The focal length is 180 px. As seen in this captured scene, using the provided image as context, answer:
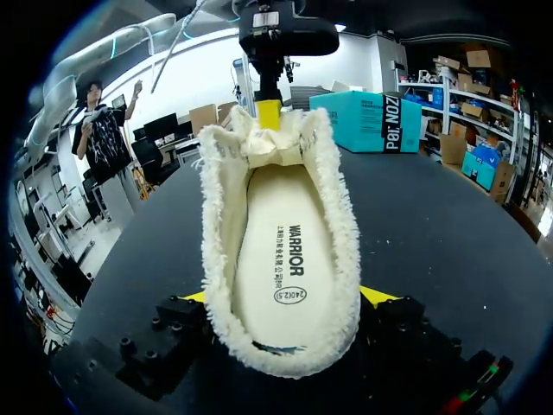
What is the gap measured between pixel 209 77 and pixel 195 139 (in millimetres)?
1944

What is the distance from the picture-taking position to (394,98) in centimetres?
29.6

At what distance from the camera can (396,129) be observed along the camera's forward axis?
342 mm

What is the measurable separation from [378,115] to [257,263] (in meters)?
0.40

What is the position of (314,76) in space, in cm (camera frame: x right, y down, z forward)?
(45.5, -252.9, 241.1)

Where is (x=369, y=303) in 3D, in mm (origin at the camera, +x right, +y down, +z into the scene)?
(40, 41, 77)

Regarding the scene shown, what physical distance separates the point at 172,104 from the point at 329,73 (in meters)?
2.79

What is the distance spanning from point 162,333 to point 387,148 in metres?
0.49

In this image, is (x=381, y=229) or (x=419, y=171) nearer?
(x=381, y=229)

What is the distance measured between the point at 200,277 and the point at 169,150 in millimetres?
2675

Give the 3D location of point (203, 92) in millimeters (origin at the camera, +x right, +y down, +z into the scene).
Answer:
(-1379, -2106, 2170)

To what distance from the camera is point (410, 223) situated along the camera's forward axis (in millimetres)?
159

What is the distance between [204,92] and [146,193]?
183.9cm

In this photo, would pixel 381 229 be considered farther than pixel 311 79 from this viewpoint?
No

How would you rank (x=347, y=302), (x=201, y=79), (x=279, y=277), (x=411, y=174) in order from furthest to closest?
(x=201, y=79) → (x=411, y=174) → (x=279, y=277) → (x=347, y=302)

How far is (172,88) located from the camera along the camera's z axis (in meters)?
1.97

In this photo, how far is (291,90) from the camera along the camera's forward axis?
7.789ft

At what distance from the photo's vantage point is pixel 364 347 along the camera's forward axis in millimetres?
73

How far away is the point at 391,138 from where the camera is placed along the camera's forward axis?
35.6cm

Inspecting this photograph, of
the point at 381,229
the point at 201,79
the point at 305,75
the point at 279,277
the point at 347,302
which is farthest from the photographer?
the point at 305,75

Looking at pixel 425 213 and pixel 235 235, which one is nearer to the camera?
pixel 235 235

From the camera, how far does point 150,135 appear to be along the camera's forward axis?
1951 mm

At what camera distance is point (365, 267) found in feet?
0.41
